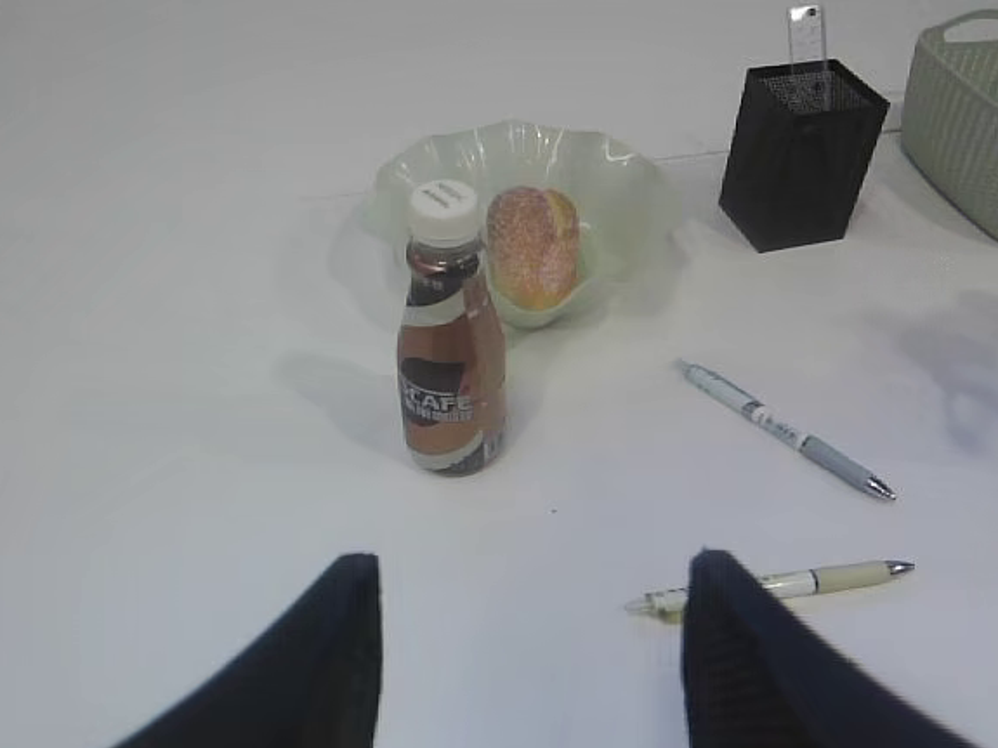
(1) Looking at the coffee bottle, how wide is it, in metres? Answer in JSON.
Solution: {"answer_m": 0.050}
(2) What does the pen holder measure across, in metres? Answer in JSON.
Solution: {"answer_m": 0.093}
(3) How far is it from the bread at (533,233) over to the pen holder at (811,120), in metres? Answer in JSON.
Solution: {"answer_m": 0.199}
